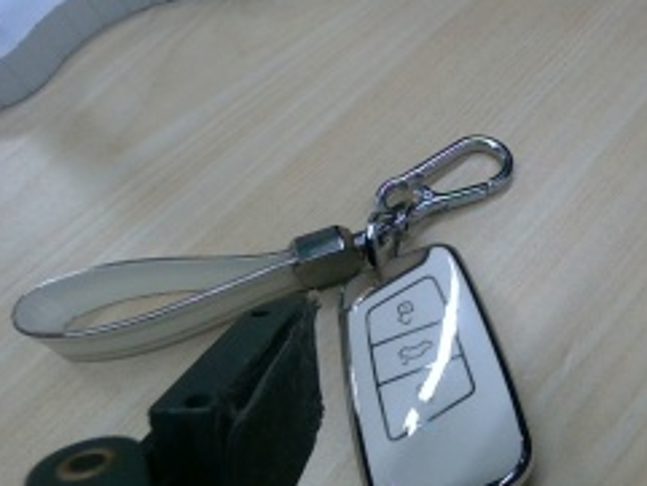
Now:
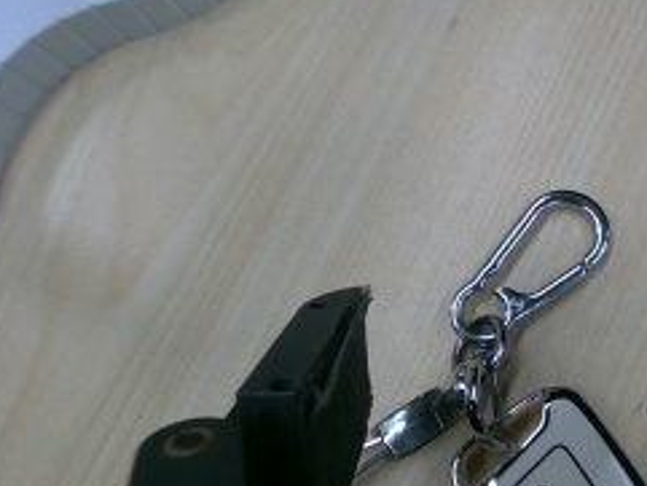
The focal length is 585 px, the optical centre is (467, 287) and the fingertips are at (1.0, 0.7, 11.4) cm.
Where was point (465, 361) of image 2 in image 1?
[377, 222]
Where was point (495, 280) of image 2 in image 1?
[417, 181]
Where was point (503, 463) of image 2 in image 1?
[383, 282]
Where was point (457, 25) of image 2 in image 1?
[441, 33]
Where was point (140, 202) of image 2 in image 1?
[167, 92]
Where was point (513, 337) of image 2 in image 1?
[418, 218]
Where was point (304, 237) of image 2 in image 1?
[284, 136]
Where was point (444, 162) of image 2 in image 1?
[405, 109]
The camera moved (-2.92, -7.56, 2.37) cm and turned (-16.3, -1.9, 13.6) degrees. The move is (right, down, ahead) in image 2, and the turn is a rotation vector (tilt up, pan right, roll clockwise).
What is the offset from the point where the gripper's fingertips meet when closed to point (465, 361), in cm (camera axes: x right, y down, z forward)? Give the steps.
Match in image 1: (377, 222)
Lens distortion: small
Corrected for the turn = (377, 222) rotated by (16.3, 1.9, -13.6) degrees = (357, 69)
Disparity in y = 69 - 361 = -292 px
Pixels from centre = 69 - 287 = -218 px
Depth = (focal length * move down - pixels from centre * move ahead) / disparity = (585 * (-7.56) - (-218) * 2.37) / (-292) = (-4422.6 - (-516.66)) / (-292) = -3905.94 / (-292) = 13.4 cm
Right of the camera = (x - centre x) * depth / focal length = (465 - 467) * 13.4 / 585 = 0.0 cm
Down from the camera = (y - centre y) * depth / focal length = (361 - 287) * 13.4 / 585 = 1.7 cm
From the fingertips = (right, down, depth) - fingertips = (0.0, 1.7, 13.4) - (1.0, 0.7, 11.4) = (-1.0, 1.0, 2.0) cm
Between the fingers? no
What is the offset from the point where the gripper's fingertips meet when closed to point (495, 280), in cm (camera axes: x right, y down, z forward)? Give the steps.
Match in image 1: (417, 181)
Lens distortion: small
Corrected for the turn = (417, 181) rotated by (16.3, 1.9, -13.6) degrees = (386, 11)
Disparity in y = 11 - 280 = -269 px
Pixels from centre = 11 - 287 = -276 px
Depth = (focal length * move down - pixels from centre * move ahead) / disparity = (585 * (-7.56) - (-276) * 2.37) / (-269) = (-4422.6 - (-654.12)) / (-269) = -3768.48 / (-269) = 14.0 cm
Right of the camera = (x - centre x) * depth / focal length = (495 - 467) * 14.0 / 585 = 0.7 cm
Down from the camera = (y - centre y) * depth / focal length = (280 - 287) * 14.0 / 585 = -0.2 cm
From the fingertips = (right, down, depth) - fingertips = (0.7, -0.2, 14.0) - (1.0, 0.7, 11.4) = (-0.3, -0.9, 2.6) cm
Between the fingers? no
